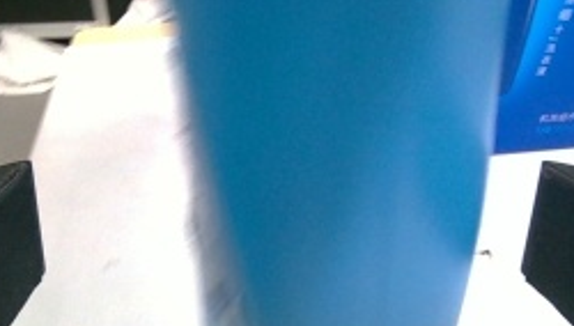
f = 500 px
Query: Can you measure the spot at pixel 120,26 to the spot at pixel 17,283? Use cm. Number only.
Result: 46.7
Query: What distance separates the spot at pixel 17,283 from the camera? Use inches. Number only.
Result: 3.2
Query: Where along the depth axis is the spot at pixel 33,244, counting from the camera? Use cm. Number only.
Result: 8.7
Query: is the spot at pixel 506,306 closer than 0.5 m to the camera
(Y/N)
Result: Y
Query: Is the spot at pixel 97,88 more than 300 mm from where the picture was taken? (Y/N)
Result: Y
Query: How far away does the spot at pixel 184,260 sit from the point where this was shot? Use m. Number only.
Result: 0.257
